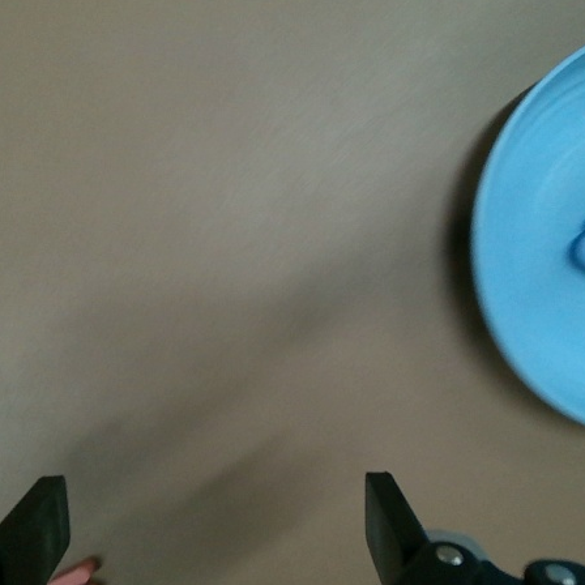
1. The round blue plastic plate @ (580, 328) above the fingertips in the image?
yes
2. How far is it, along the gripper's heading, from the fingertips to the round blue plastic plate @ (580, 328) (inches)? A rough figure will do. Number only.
4
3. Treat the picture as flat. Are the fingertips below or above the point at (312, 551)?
above
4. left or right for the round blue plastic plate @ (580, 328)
right
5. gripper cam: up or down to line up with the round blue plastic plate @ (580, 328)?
up
